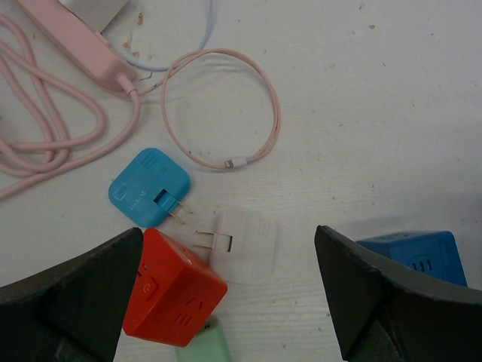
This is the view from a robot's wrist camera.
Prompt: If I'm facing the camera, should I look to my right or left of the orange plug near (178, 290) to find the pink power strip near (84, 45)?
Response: right

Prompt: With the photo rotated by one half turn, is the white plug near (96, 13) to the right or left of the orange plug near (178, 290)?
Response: right

